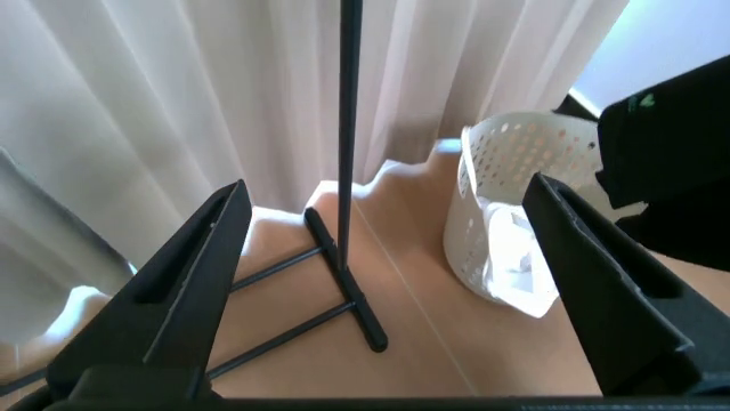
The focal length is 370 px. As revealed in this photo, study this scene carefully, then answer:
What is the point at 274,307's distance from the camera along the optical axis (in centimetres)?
91.0

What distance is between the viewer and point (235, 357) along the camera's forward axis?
840 mm

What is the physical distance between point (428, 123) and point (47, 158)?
80.7 centimetres

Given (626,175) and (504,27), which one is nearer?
(626,175)

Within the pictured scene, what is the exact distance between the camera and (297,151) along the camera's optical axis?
83.7 centimetres

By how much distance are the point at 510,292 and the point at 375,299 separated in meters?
0.396

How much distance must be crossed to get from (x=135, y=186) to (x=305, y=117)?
357 mm

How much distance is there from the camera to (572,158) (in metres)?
0.929

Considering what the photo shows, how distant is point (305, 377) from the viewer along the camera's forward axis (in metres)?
0.826

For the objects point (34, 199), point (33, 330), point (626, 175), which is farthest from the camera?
point (33, 330)

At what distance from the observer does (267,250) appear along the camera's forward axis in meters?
0.999

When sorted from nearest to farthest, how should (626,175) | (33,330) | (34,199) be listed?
1. (626,175)
2. (34,199)
3. (33,330)

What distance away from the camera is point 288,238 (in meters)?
1.022

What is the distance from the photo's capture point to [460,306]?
37.05 inches

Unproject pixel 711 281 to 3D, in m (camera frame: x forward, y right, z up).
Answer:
(1.013, 0.948, -0.211)

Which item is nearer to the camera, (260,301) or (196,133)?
(196,133)

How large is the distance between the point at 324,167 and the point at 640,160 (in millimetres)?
821

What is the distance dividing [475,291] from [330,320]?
1.210 ft

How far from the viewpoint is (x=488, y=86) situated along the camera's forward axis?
3.440ft

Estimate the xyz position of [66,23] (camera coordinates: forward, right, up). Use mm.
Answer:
(462, -366, 223)

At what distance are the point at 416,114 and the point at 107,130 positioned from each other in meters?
0.686

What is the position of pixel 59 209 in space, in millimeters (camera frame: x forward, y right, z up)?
(638, -519, -10)

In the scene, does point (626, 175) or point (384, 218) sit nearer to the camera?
point (626, 175)
